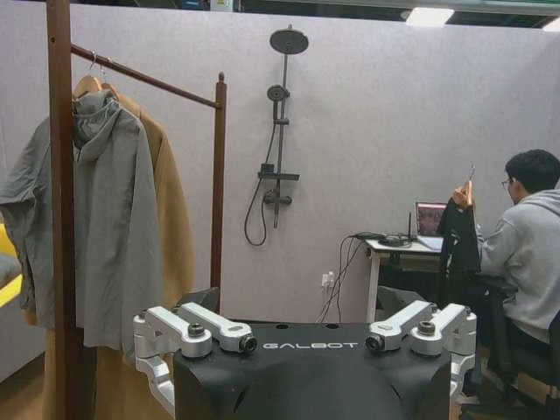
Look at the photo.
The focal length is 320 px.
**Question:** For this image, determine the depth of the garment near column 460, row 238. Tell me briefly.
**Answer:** The depth of the garment near column 460, row 238 is 4.4 feet.

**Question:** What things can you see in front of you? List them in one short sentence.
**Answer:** I can see clothes on a wooden rack, a black shower set, a desk with a laptop, and a seated person holding a dark item.

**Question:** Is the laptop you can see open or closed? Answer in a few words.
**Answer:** It is open.

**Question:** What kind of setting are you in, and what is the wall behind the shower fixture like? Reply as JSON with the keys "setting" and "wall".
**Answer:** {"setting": "indoors", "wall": "plain light grey"}

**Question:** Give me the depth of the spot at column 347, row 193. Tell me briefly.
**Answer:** The spot at column 347, row 193 appears at a camera distance of 7.0 feet.

